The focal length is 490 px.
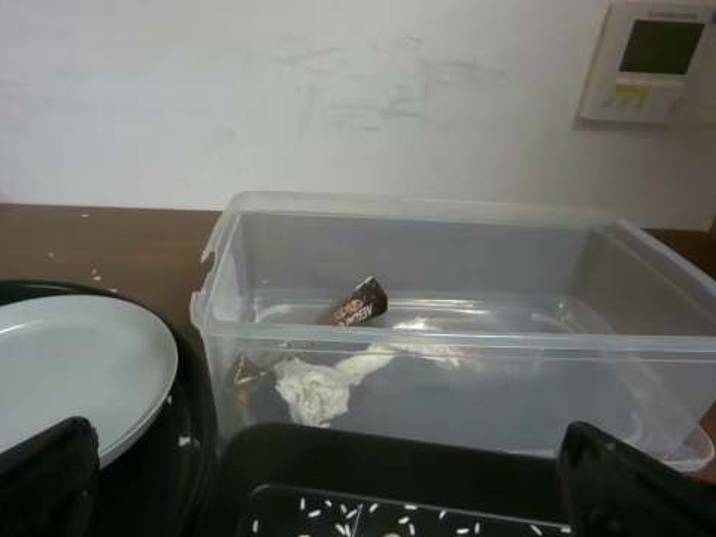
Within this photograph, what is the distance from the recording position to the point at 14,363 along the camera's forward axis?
335 millimetres

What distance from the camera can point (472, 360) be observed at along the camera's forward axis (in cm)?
26.0

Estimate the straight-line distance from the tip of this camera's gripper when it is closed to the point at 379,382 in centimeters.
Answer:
17.2

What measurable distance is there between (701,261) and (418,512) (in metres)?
0.527

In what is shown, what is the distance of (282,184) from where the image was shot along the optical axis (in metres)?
0.606

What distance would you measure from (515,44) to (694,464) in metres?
0.435

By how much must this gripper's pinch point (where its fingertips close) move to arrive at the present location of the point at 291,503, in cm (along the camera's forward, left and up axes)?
(17.4, 3.1, -9.7)

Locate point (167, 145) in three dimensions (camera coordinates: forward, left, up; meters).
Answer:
(0.566, 0.229, 0.148)

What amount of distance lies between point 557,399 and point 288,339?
0.523 feet

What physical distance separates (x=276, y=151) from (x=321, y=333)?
15.42 inches

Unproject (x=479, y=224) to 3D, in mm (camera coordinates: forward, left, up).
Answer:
(422, -103, 38)

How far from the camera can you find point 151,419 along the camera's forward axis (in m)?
0.289

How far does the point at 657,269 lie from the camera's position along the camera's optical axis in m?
0.357

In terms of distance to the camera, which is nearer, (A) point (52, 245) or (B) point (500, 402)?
(B) point (500, 402)

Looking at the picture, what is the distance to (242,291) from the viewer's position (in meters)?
0.379

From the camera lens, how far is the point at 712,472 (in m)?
0.327

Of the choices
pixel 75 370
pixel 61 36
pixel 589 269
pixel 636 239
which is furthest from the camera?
pixel 61 36

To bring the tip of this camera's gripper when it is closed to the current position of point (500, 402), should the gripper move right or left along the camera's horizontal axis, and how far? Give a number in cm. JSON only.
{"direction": "right", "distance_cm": 8.7}

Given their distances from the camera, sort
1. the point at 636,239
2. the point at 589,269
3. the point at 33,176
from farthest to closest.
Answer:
the point at 33,176
the point at 589,269
the point at 636,239

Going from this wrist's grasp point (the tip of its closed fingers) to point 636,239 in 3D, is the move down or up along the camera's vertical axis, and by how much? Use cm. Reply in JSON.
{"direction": "up", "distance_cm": 5.7}

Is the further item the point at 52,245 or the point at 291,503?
the point at 52,245

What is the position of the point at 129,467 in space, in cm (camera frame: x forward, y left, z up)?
(27.4, 13.4, -11.7)

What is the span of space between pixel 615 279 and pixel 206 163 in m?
0.454

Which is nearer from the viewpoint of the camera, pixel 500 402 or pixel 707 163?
pixel 500 402

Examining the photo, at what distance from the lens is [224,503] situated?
253mm

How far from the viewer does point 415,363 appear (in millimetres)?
257

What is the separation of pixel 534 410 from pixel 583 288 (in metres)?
0.203
